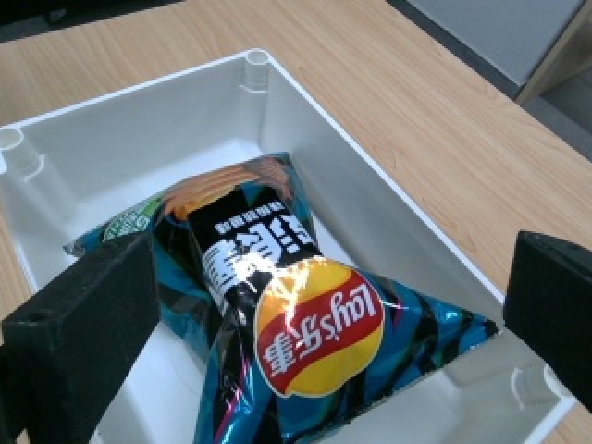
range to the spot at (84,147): 0.265 metres.
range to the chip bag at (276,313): 0.161 metres.
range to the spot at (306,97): 0.279 metres.
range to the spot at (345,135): 0.264 metres.
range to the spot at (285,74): 0.290 metres.
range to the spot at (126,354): 0.081 metres.
